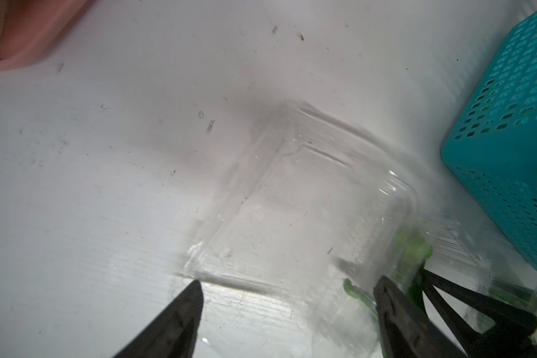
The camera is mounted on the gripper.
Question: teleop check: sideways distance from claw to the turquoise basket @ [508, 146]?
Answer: About 18.8 centimetres right.

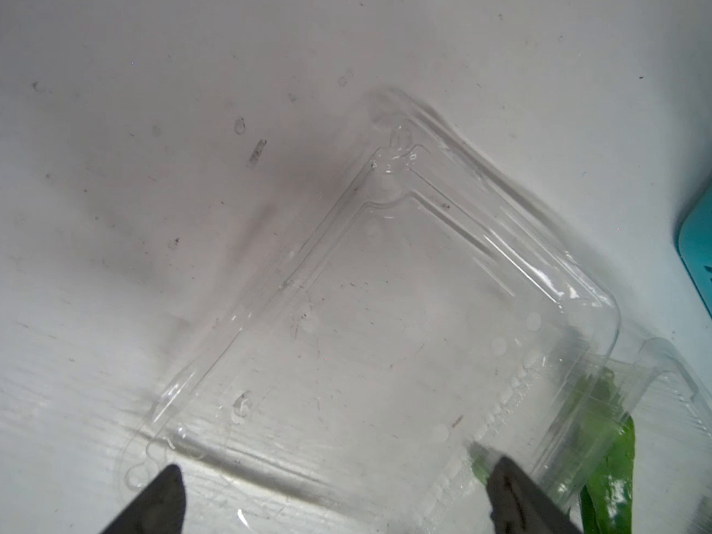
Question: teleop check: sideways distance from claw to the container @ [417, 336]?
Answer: About 4.1 centimetres right.

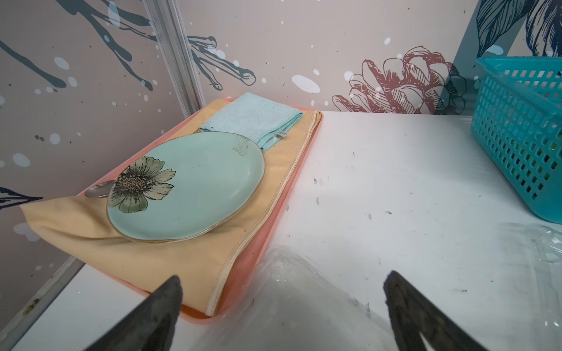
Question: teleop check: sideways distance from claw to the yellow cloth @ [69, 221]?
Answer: About 23.3 centimetres left.

